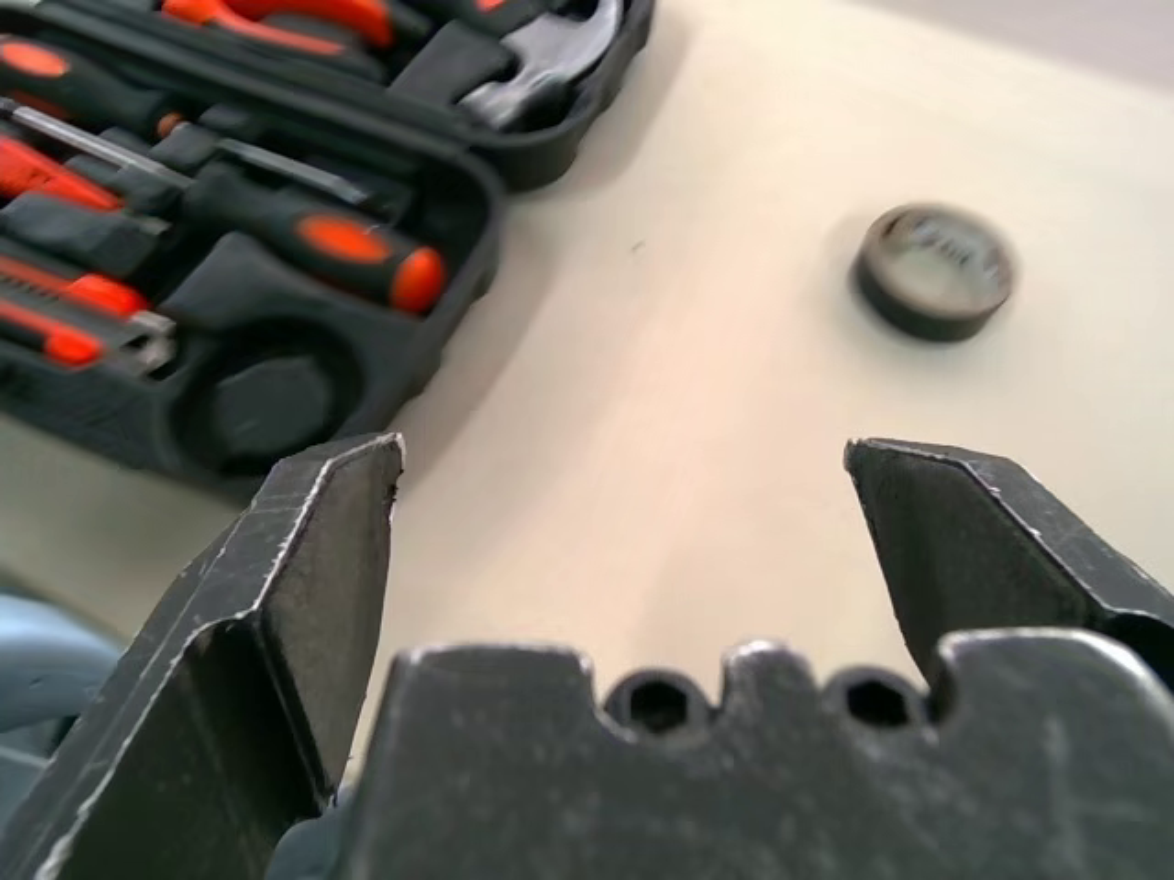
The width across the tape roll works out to 2.1 in.
